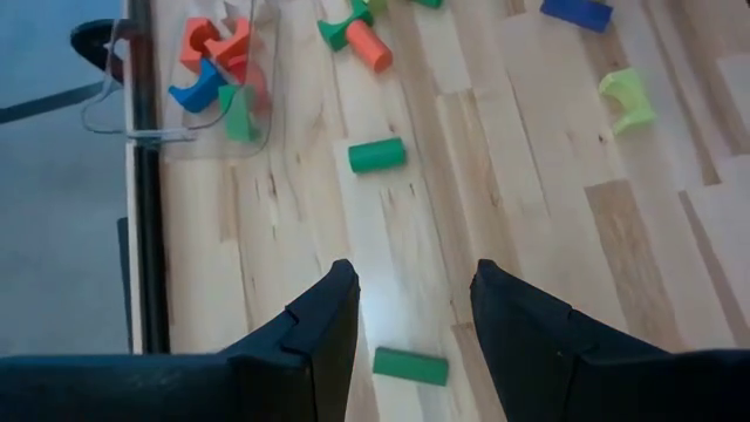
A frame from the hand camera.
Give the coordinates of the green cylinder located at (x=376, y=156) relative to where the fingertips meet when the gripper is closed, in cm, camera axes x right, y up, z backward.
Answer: (-1.2, 8.3, -30.8)
